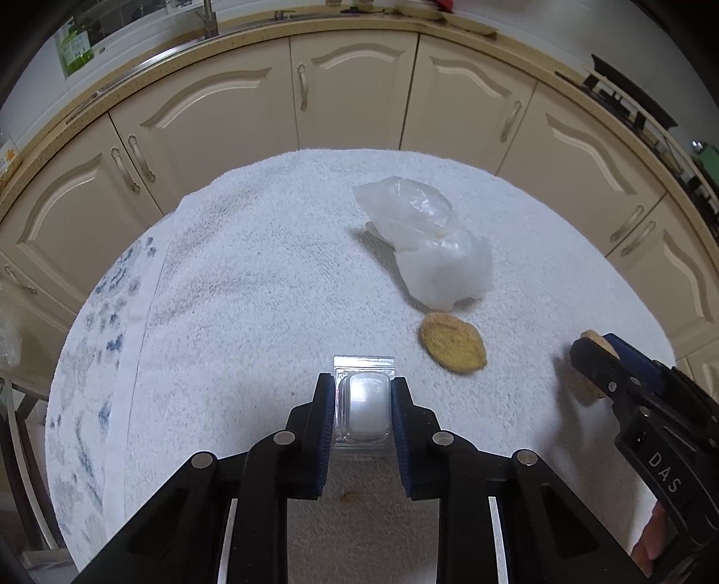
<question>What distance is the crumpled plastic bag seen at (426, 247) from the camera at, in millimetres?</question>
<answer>136 millimetres.</answer>
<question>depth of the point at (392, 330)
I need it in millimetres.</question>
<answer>147 millimetres.</answer>
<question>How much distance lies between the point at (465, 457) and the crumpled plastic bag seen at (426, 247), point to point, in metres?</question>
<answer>0.100 metres.</answer>
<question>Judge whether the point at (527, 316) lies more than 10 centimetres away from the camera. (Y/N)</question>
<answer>Y.</answer>
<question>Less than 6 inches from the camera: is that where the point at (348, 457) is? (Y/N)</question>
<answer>Y.</answer>
